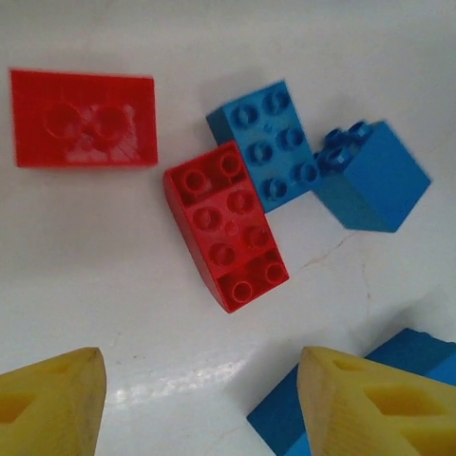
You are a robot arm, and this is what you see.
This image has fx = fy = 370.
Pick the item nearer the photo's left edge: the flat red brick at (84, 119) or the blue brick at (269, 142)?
the flat red brick
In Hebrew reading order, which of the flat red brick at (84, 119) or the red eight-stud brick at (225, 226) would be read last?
the flat red brick
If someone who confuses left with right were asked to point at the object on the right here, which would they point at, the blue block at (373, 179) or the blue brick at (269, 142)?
the blue brick
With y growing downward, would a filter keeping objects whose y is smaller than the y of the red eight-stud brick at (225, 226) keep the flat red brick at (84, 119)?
yes
